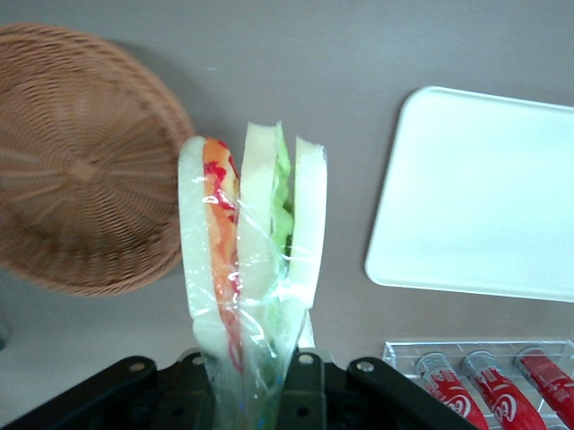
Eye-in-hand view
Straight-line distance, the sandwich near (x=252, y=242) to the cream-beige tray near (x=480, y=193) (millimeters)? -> 426 mm
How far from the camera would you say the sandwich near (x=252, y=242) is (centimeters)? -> 12.0 cm
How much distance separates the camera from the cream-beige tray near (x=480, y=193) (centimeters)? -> 45.3 cm
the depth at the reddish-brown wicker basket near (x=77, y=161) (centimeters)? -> 40.0 cm
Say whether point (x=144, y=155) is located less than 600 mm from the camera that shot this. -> Yep
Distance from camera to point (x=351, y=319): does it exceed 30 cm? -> Yep
